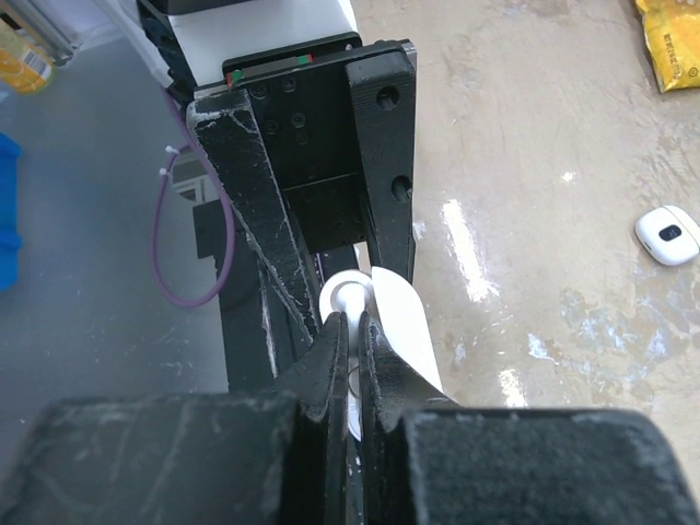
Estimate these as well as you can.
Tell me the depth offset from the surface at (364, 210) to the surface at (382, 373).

-3.1 in

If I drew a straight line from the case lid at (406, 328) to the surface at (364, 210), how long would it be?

2.1 in

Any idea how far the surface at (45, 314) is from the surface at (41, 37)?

15.4 in

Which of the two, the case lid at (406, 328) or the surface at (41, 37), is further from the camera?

the surface at (41, 37)

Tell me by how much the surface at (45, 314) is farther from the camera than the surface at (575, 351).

3.7 in

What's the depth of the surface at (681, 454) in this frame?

13.6 in

